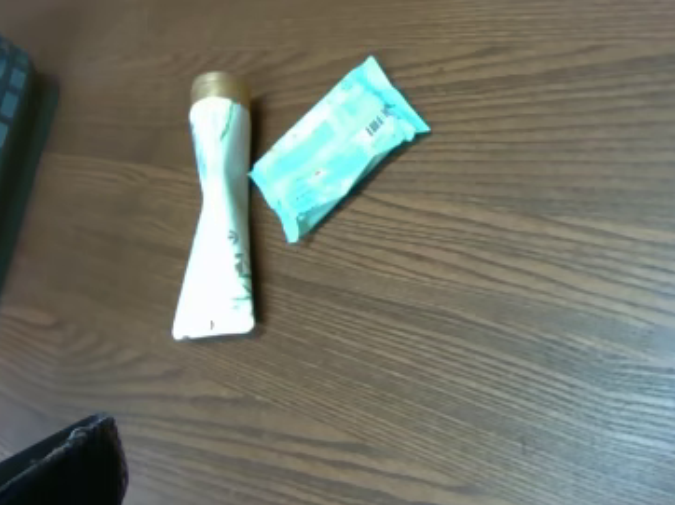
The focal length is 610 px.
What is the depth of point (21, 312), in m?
0.60
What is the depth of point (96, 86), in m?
0.68
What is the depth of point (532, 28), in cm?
42.1
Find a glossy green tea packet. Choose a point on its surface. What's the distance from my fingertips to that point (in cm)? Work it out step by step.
Where the fingertips would meet: at (409, 449), depth ≈ 9.5 cm
Glossy green tea packet: at (364, 120), depth ≈ 43.8 cm
Forward = object depth − fingertip depth = 43.8 − 9.5 = 34.3 cm
Right of the fingertips ≈ -3.3 cm
Down from the fingertips ≈ -11.3 cm
Total distance = √(forward² + right² + down²) = √(34.3² + (-3.3)² + (-11.3)²) = 36.3 cm
